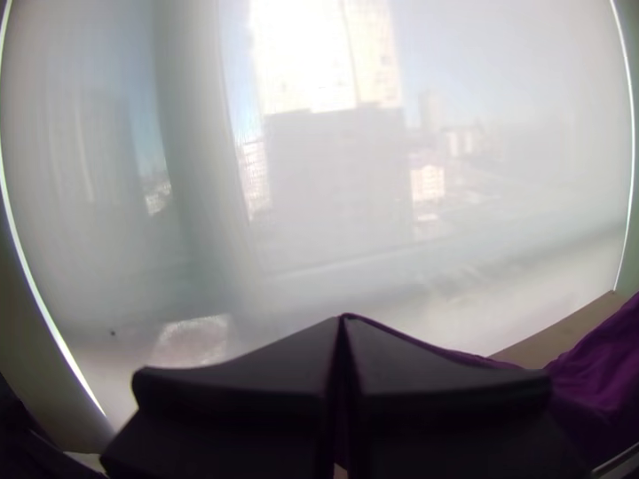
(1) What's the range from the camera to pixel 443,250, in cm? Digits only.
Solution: 61.8
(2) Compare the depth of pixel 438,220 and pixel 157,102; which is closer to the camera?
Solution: pixel 157,102
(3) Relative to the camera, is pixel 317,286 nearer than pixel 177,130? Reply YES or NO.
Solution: NO
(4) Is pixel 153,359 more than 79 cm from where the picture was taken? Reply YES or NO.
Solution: NO
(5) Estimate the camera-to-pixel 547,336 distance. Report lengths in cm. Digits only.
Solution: 55.0
